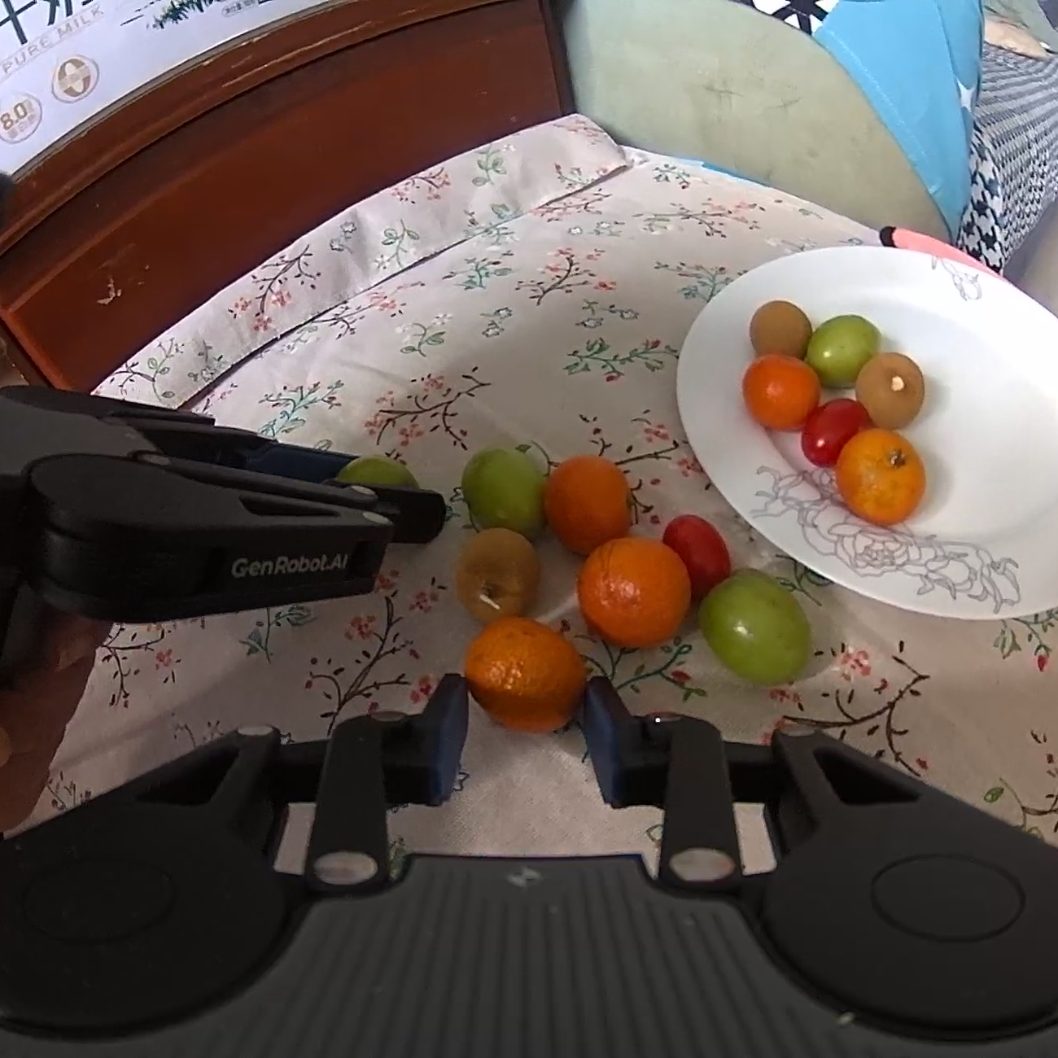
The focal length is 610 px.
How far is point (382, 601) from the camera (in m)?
0.212
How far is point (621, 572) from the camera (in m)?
0.167
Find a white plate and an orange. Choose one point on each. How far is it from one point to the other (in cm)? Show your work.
White plate: at (1020, 435), depth ~ 18.3 cm
Orange: at (632, 585), depth ~ 16.5 cm
Gap across the image ~ 18.4 cm
Depth gap = 18.3 - 16.5 = 1.8 cm
Straight-line distance = sqrt(gap across the image**2 + depth gap**2) = sqrt(18.4**2 + 1.8**2) = 18.5 cm
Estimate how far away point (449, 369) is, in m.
0.273
